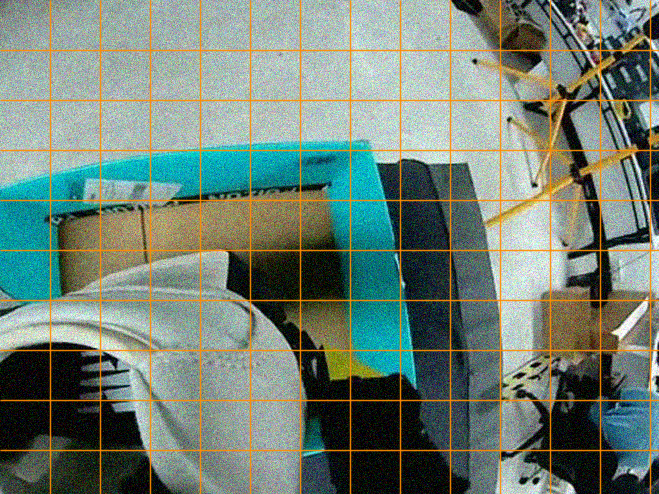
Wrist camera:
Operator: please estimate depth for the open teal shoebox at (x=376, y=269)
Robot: Its depth is about 0.3 meters.
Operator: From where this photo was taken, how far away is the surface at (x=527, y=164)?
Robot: Close to 1.7 meters.
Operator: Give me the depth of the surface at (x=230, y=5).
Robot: The surface at (x=230, y=5) sits about 1.3 meters away.
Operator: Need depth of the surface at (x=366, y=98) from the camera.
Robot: 1.4 meters, roughly.
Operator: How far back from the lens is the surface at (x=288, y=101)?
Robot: Around 1.3 meters.
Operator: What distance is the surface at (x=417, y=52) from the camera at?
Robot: The surface at (x=417, y=52) sits about 1.6 meters away.
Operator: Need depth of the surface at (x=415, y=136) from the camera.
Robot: It's roughly 1.5 meters from the lens.
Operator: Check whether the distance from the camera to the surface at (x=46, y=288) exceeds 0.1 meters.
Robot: Yes
